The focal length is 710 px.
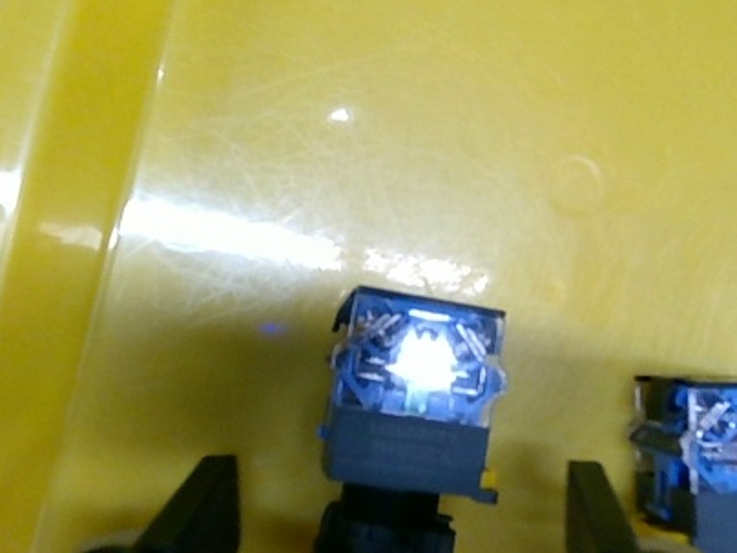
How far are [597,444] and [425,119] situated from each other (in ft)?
0.31

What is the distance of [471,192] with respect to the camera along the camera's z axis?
17.8 cm

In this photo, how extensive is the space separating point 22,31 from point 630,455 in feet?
0.55

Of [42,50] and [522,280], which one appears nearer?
[42,50]

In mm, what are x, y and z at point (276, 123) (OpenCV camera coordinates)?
(-22, -37, 173)

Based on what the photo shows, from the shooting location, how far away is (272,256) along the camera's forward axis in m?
0.17

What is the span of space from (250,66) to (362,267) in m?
0.06

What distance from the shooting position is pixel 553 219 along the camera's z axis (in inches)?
7.08

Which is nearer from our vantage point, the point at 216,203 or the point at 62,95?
the point at 62,95

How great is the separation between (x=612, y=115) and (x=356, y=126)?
69 mm

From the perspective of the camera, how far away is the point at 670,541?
0.16 metres

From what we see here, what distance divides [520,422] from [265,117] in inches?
3.88

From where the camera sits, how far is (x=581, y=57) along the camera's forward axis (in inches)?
7.14

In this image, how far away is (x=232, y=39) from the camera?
17.2cm

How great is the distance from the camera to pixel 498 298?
17.8cm

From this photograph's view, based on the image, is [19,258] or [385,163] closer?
[19,258]

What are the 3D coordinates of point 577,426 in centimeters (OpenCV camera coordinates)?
(5.4, 3.9, 18.0)

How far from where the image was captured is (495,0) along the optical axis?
179mm

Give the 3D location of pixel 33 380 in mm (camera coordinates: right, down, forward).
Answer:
(-68, 21, 154)

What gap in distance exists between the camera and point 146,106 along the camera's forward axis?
169 millimetres
